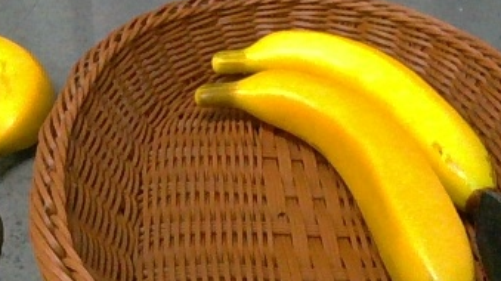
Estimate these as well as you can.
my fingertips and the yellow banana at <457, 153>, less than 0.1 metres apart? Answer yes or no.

No.

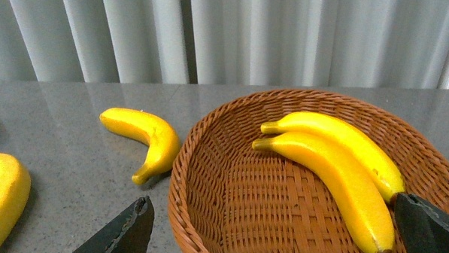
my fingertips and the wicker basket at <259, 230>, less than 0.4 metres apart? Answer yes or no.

Yes.

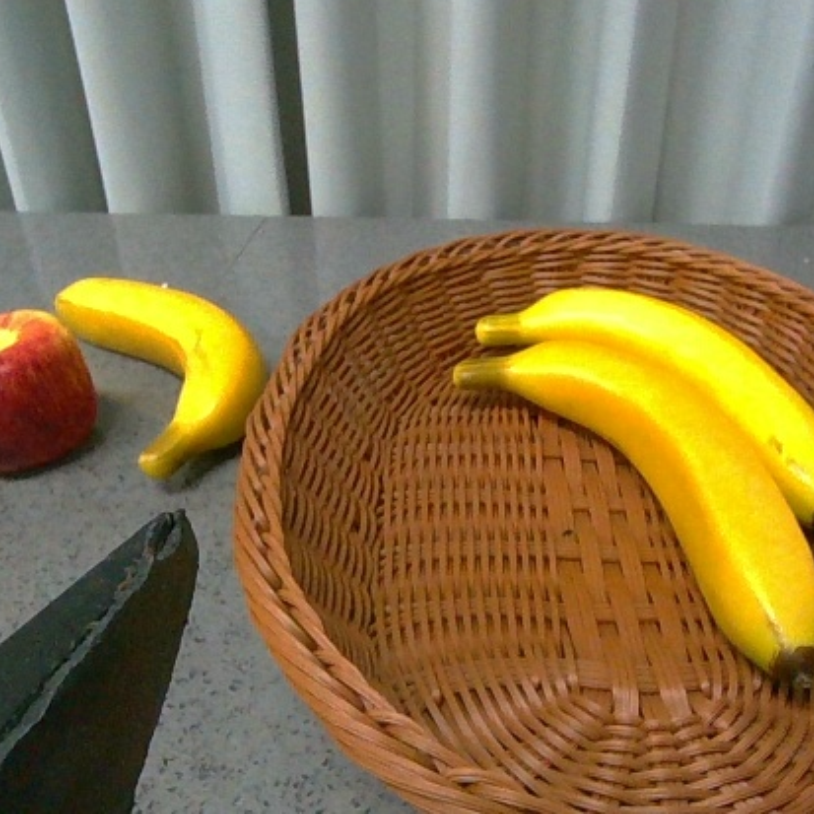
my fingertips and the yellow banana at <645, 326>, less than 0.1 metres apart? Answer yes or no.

No.

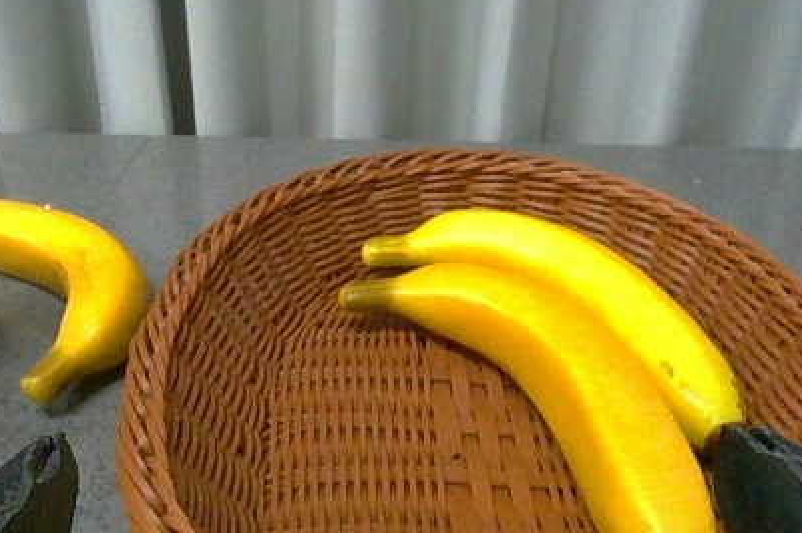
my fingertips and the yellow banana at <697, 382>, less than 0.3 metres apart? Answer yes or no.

Yes.

